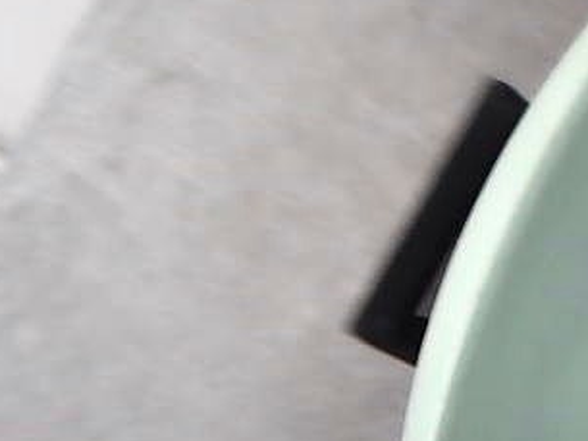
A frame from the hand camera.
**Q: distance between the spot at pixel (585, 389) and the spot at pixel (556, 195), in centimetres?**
Roughly 3 centimetres

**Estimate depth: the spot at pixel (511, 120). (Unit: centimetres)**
Roughly 34 centimetres

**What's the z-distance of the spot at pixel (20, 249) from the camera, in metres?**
Roughly 0.70 metres

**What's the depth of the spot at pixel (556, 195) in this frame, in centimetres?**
Roughly 11 centimetres

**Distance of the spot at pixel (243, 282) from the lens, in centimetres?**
Roughly 52 centimetres

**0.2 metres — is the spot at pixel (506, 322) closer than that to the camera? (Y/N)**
Y

